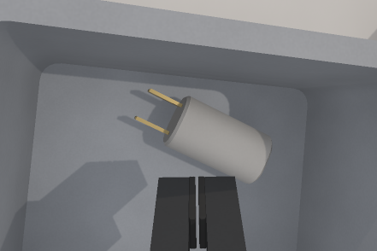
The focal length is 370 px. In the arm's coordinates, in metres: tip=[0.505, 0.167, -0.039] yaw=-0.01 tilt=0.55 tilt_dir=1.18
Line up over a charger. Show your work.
Charger: pixel (215, 138)
Where the gripper would land: (173, 166)
Offset right in the picture ~ 0.014 m
Offset up in the picture ~ 0.014 m
Picture right, in the arm's axes = (cos(yaw), sin(yaw)) = (cos(-0.01), sin(-0.01)) = (1.000, -0.010)
Picture up, in the arm's axes = (-sin(yaw), cos(yaw)) = (0.010, 1.000)
Move = offset right * picture right + offset up * picture up = 0.014 * (1.000, -0.010) + 0.014 * (0.010, 1.000) = (0.014, 0.014) m
Target = tip + move = (0.505, 0.167) + (0.014, 0.014) = (0.519, 0.181) m
Length of the move = sqrt(0.014**2 + 0.014**2) = 0.01980 m
Lined up already (within 0.02 m)? 0.01980 < 0.02, so yes
